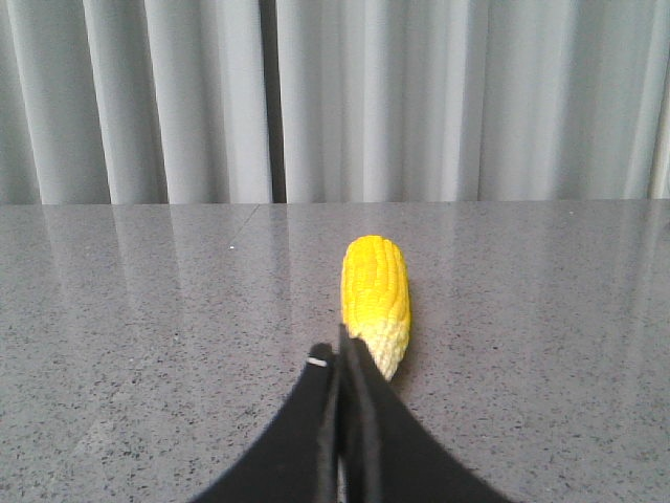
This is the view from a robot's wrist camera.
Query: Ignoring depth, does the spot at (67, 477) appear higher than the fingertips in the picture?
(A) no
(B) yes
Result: (A)
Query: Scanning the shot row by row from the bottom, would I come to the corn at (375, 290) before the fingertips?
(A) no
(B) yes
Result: (A)
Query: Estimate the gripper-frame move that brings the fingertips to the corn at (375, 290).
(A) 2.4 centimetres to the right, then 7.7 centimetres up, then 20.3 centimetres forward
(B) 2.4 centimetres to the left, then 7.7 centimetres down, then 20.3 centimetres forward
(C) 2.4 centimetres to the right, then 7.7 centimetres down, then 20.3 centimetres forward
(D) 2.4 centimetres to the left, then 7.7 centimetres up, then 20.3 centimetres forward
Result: (C)
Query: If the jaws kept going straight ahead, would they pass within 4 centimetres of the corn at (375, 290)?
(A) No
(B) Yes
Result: (A)
